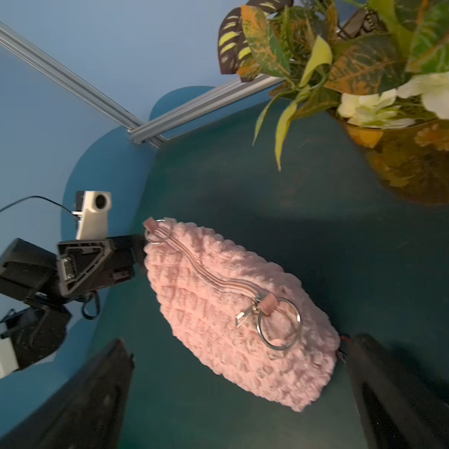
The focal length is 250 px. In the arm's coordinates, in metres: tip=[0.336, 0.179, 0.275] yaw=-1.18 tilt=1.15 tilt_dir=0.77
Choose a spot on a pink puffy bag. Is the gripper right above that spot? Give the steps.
Pink puffy bag: at (240, 312)
Spot straight below the gripper: (389, 374)
Gap right in the picture ≈ -0.104 m
Gap up in the picture ≈ 0.052 m
Picture right, in the arm's axes = (cos(yaw), sin(yaw)) = (cos(-1.18), sin(-1.18)) = (0.381, -0.925)
Picture up, in the arm's axes = (-sin(yaw), cos(yaw)) = (0.925, 0.381)
Move = gap right × picture right + gap up × picture up = -0.104 × (0.381, -0.925) + 0.052 × (0.925, 0.381) = (0.008, 0.116) m
Target = tip + move = (0.336, 0.179) + (0.008, 0.116) = (0.344, 0.295) m
Length of the move = √(0.008² + 0.116²) = 0.116 m
Lined up (within 0.02 m)? 0.116 ≥ 0.02, so no
